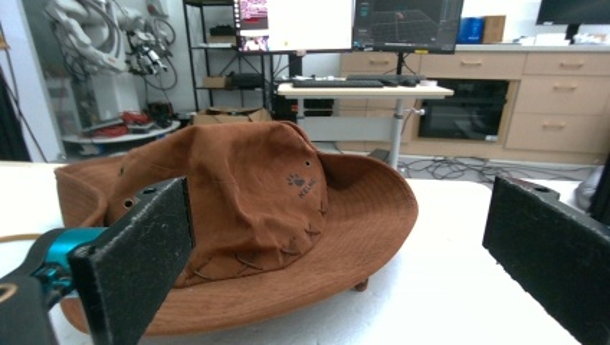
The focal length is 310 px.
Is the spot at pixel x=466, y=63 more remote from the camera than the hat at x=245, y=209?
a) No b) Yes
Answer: b
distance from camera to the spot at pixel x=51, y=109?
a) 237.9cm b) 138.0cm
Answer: a
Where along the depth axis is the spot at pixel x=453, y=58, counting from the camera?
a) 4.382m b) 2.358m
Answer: b
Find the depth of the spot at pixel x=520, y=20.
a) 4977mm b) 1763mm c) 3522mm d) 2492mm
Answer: d
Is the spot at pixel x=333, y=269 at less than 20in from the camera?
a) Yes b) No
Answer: a
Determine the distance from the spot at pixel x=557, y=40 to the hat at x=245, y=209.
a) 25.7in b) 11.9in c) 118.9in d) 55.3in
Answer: c
